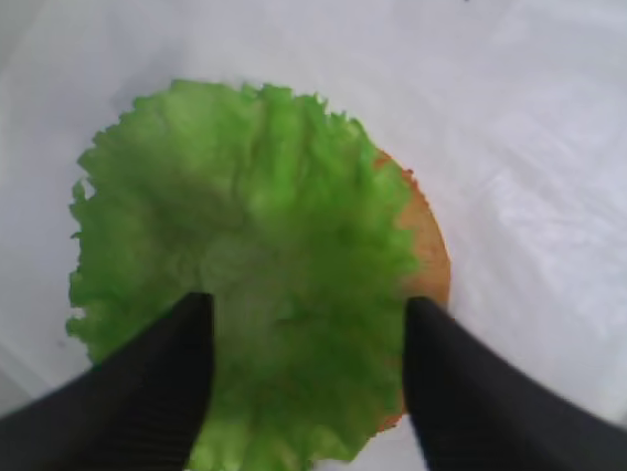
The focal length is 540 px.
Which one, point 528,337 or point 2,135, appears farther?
point 2,135

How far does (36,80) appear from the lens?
0.18 meters

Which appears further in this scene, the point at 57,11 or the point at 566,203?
the point at 57,11

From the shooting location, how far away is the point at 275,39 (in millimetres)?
168

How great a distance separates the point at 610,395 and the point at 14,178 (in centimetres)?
20.4

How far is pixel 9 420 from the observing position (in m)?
0.07

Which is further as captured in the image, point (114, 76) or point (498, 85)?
point (114, 76)

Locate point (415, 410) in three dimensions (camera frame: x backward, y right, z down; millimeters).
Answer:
(-112, 21, 36)

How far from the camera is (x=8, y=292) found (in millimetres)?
195

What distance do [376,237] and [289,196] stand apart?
0.088 feet

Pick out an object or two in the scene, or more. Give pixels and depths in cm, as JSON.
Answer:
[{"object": "lettuce", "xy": [241, 295], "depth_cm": 15.6}]

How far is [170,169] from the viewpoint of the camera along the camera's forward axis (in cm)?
15.6

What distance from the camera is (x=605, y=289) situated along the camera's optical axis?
155 millimetres

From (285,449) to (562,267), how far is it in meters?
0.10

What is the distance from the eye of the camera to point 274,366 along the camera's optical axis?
0.512 feet

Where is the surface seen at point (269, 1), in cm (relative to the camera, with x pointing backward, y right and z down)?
(-16.7, -1.4, -7.3)

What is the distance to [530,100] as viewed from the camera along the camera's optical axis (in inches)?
6.11

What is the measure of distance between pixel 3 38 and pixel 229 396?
0.14m
